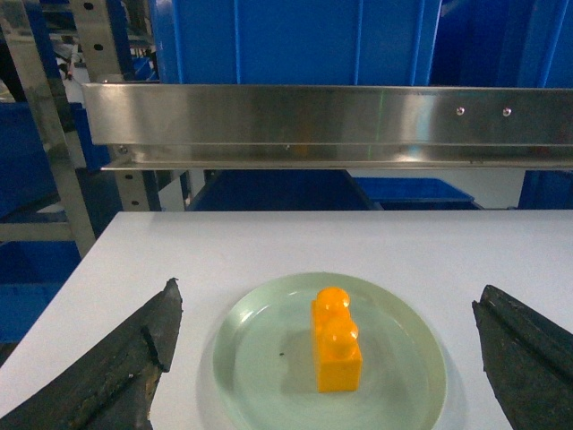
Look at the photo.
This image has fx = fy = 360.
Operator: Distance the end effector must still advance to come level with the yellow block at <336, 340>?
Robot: 10.4 centimetres
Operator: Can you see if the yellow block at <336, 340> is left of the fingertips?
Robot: No
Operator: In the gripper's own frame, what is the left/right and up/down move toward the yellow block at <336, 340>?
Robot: Right: 2.3 centimetres, down: 13.2 centimetres
